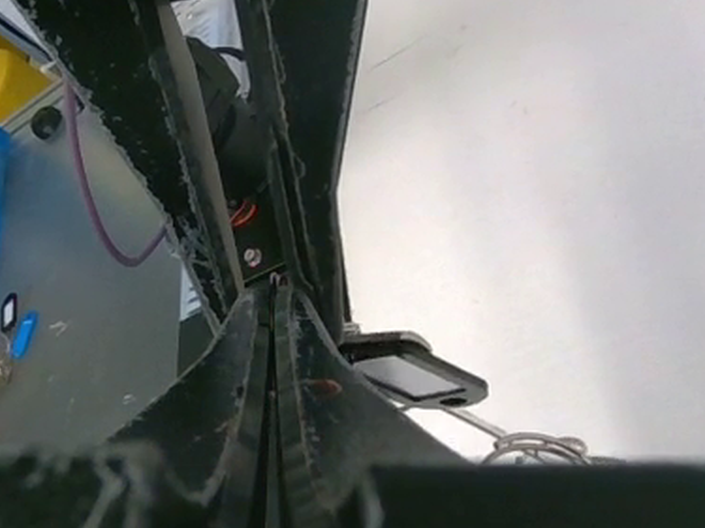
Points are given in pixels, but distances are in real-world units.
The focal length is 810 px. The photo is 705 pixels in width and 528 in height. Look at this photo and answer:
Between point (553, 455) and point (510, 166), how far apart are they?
18.1cm

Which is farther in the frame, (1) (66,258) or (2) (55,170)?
(2) (55,170)

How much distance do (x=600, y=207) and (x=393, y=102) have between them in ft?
0.625

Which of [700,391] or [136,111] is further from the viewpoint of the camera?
[700,391]

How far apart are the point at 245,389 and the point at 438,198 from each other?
0.442 meters

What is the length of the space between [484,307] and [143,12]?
14.72 inches

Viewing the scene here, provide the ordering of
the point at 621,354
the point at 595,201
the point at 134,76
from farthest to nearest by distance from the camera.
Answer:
1. the point at 595,201
2. the point at 621,354
3. the point at 134,76

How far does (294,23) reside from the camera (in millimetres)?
120

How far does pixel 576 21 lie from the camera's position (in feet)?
1.734

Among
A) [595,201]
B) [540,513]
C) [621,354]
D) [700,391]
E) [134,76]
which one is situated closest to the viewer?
[540,513]

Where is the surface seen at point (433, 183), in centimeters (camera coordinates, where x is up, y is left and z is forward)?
(5.4, -5.2, 53.7)

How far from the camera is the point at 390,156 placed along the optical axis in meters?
0.570

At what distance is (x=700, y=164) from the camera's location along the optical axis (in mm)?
438

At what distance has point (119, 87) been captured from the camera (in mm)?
123

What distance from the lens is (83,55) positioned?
0.118 metres

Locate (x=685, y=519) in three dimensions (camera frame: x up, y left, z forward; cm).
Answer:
(-1.0, -1.3, 3.4)

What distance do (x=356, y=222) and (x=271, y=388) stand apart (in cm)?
46.2

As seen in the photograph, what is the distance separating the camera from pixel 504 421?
0.435m

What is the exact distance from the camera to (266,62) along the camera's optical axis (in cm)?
12.9

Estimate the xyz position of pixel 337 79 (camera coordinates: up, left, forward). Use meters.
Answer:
(0.029, 0.003, 0.127)

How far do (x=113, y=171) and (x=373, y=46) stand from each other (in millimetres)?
300

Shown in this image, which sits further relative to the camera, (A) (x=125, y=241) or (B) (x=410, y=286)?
(A) (x=125, y=241)

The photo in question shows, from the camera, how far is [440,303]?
19.30 inches
